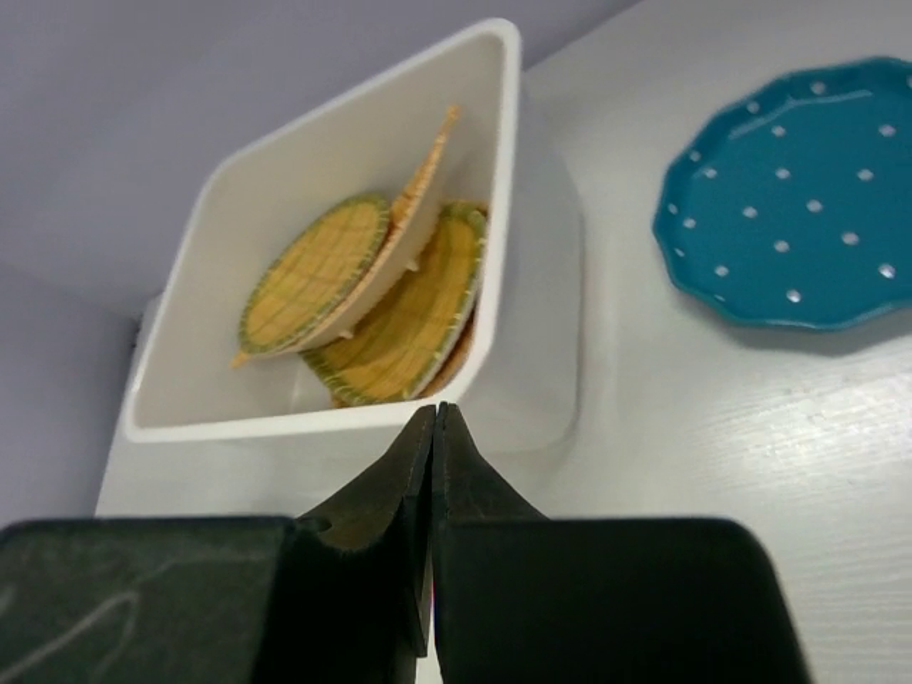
Q: am i left of the stacked wicker plates seen at <406, 321>
A: no
Q: Is the stacked wicker plates seen at <406, 321> beyond where the jaws end up after a 55 cm advance along their pointing direction?
A: no
